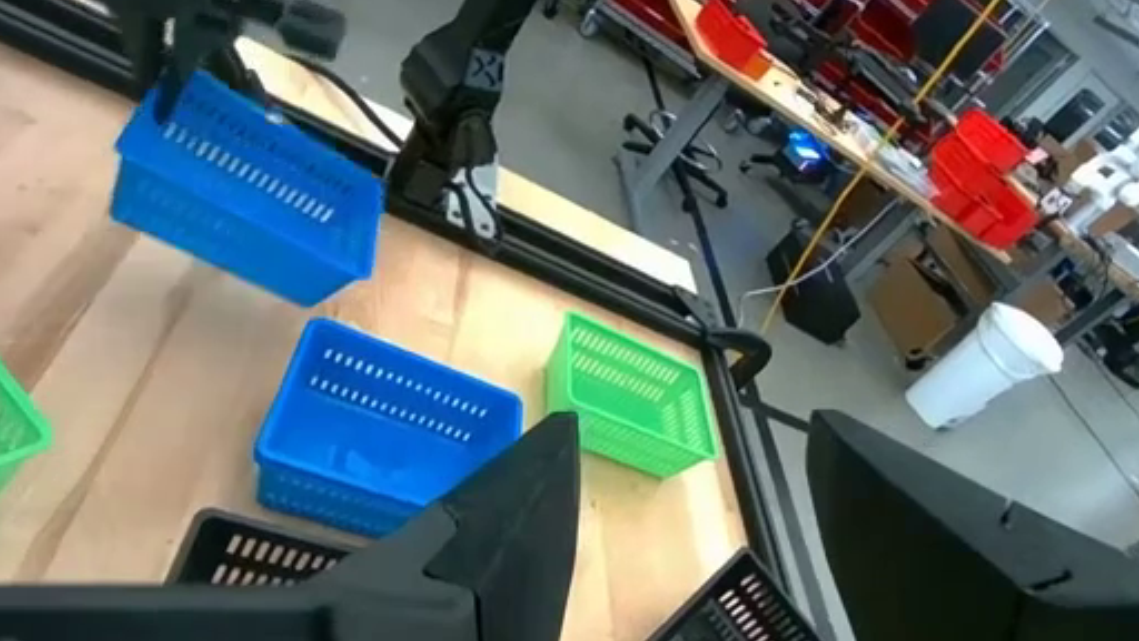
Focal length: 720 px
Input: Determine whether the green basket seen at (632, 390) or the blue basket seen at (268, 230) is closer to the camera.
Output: The blue basket
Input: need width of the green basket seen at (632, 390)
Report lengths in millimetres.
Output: 156 millimetres
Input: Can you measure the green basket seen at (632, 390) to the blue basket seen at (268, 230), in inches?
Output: 14.2 inches
